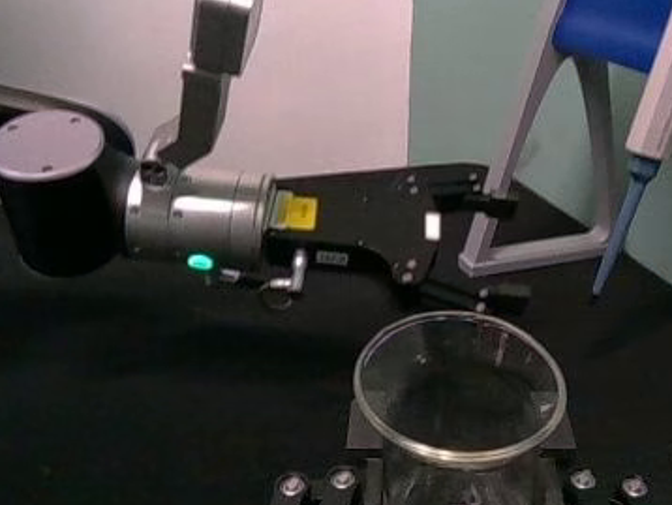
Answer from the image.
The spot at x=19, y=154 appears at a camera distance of 40 centimetres.
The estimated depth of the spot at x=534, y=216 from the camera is 76 centimetres.
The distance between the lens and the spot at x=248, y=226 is 41 centimetres.
